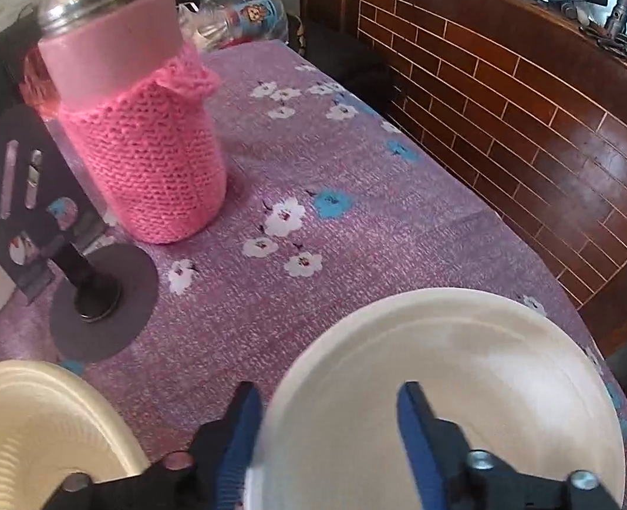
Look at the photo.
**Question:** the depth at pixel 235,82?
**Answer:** 33.8 cm from the camera.

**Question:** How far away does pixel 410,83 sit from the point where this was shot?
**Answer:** It's roughly 86.1 cm from the lens.

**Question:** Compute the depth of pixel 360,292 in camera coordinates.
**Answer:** Estimated at 18.7 cm.

